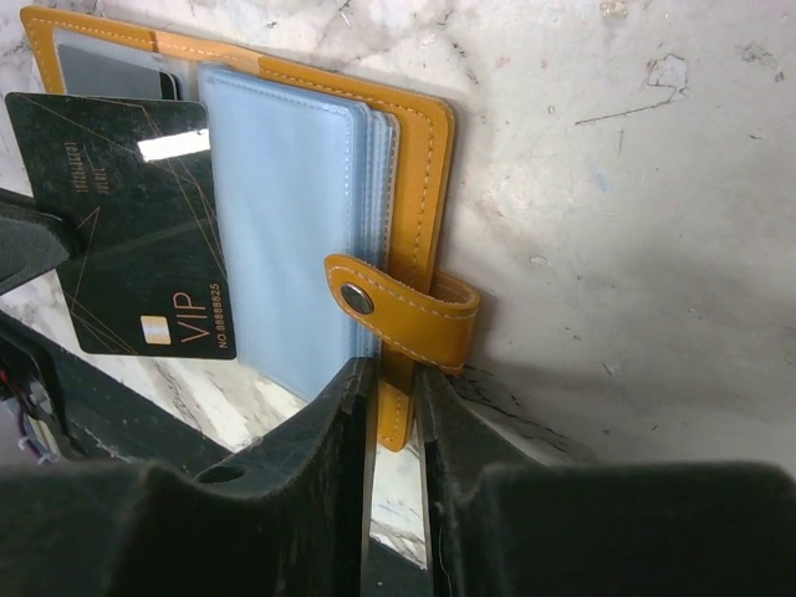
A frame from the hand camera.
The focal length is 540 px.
- Does the extended centerline of the gripper come within 37 millimeters of the black credit card located at column 116, row 152?
= no
- Need depth of the black credit card located at column 116, row 152 from the camera. Use mm.
= 152
